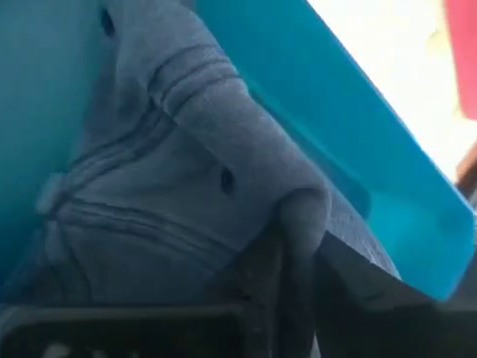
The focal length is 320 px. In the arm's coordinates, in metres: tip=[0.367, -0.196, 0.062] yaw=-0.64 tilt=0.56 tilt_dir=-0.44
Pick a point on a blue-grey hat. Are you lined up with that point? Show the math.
Blue-grey hat: at (298, 211)
Where the gripper would land: (224, 194)
Offset right in the picture ≈ -0.009 m (measured parallel to the ground, though from here the point appears right of the landing spot)
Offset up in the picture ≈ 0.014 m (measured parallel to the ground, though from here the point appears below the landing spot)
Picture right, in the arm's axes = (cos(yaw), sin(yaw)) = (cos(-0.64), sin(-0.64)) = (0.802, -0.597)
Picture up, in the arm's axes = (-sin(yaw), cos(yaw)) = (0.597, 0.802)
Move = offset right × picture right + offset up × picture up = -0.009 × (0.802, -0.597) + 0.014 × (0.597, 0.802) = (0.001, 0.017) m
New position = tip + move = (0.367, -0.196) + (0.001, 0.017) = (0.368, -0.179) m
Distance to move = √(0.001² + 0.017²) = 0.017 m
Lined up (within 0.02 m)? 0.017 < 0.02, so yes
